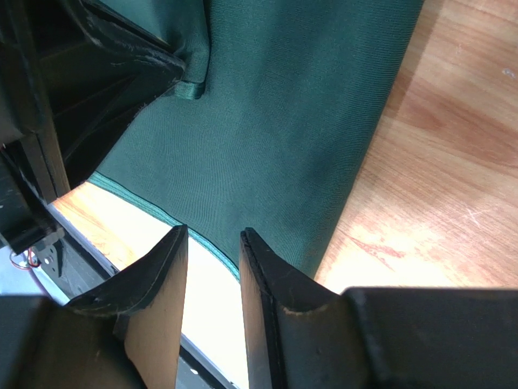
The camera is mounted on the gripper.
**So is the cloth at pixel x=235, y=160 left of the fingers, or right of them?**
right

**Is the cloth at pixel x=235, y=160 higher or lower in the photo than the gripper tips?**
higher

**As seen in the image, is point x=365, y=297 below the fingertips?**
yes

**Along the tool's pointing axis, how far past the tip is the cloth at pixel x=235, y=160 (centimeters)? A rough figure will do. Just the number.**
5

